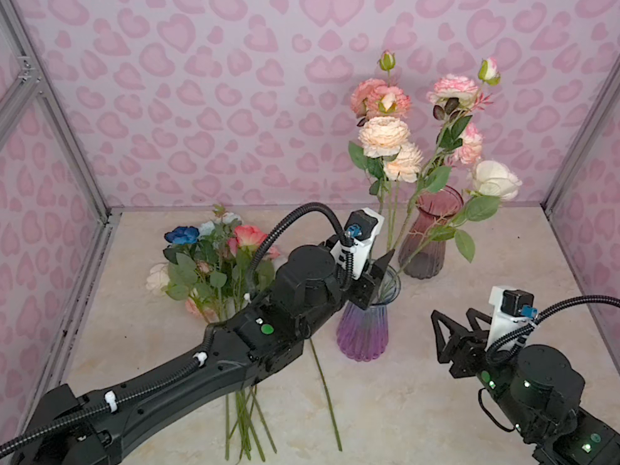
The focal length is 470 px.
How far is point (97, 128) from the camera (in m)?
1.085
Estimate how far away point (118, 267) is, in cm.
113.0
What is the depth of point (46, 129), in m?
1.028
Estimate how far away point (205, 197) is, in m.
1.249
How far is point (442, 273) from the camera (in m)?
1.085
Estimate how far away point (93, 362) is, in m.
0.961
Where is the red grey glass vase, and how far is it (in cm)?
(421, 256), 104.0 cm
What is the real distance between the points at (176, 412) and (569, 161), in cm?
108.8
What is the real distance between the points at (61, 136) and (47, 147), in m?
0.045
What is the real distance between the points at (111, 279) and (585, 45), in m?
1.136
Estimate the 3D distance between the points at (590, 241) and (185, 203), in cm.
101.6
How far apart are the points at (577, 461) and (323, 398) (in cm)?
46.8
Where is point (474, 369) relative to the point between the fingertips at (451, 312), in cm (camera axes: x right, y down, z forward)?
0.7, 7.0, -8.2
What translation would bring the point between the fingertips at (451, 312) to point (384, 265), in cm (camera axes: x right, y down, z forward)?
-12.1, -7.6, -8.9
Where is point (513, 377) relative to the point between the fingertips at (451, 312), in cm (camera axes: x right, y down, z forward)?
2.1, 5.6, -16.8
